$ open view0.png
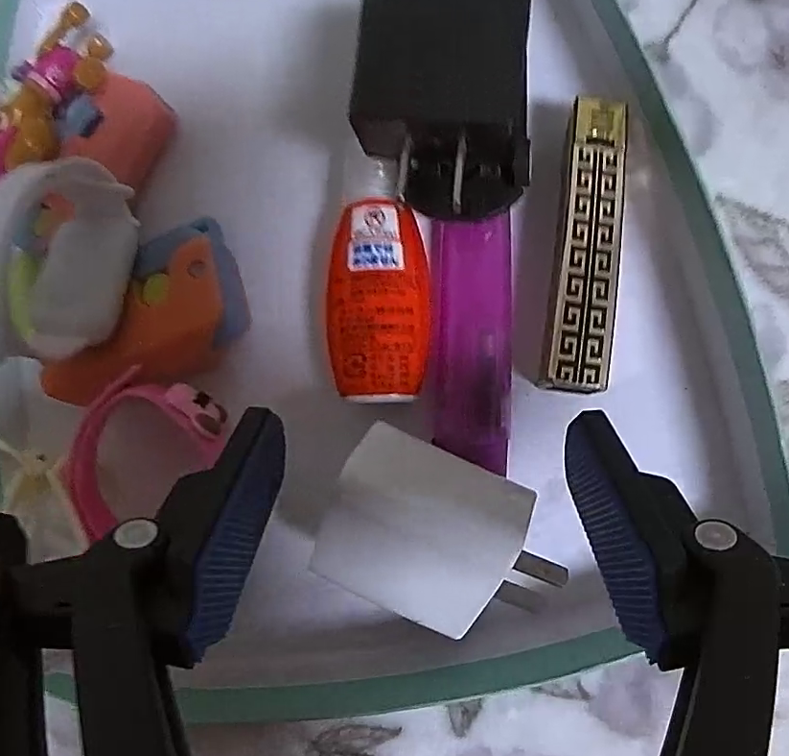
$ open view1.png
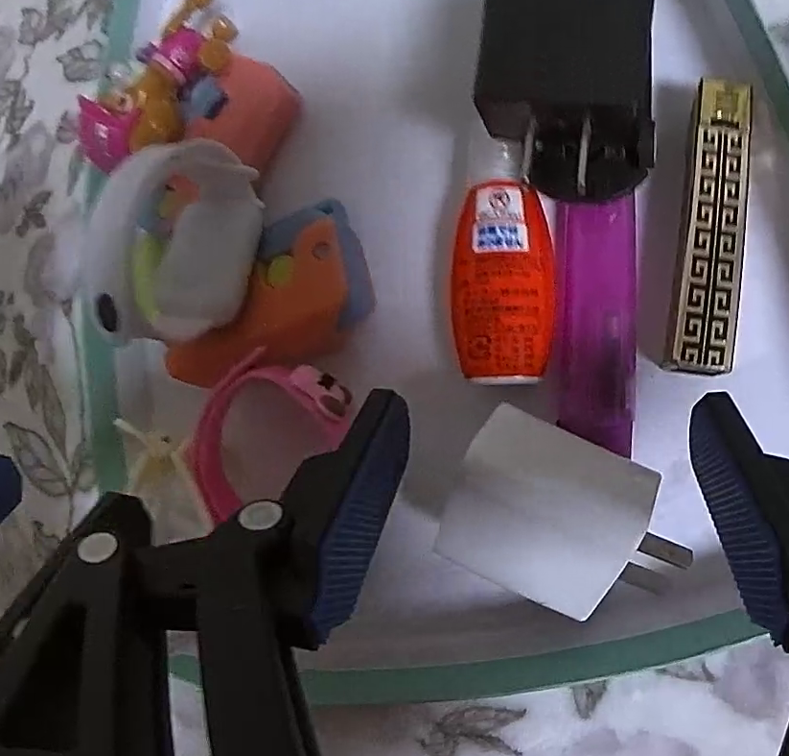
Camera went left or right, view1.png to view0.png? right
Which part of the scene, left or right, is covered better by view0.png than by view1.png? right
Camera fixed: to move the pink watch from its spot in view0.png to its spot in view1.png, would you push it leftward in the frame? no
